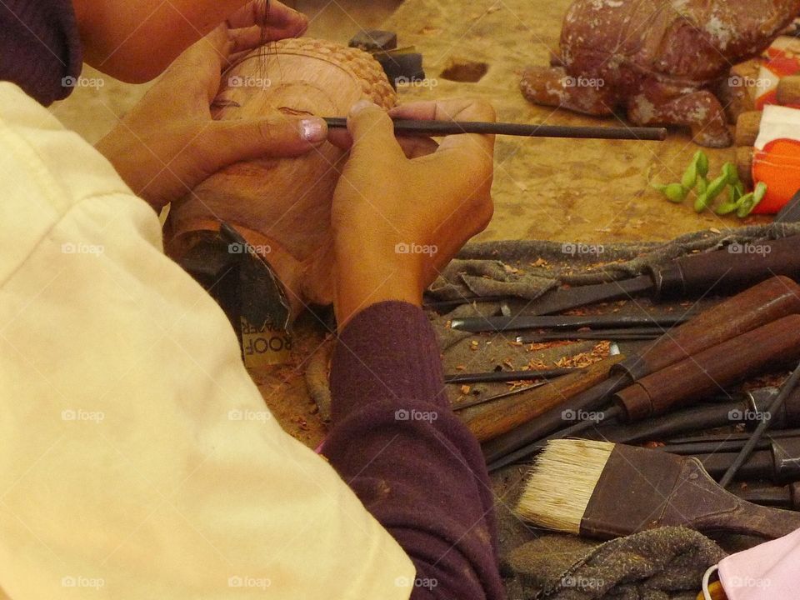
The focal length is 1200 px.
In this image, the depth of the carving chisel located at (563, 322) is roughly 67.6cm.
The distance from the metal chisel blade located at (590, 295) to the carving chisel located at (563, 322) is 2.9cm.
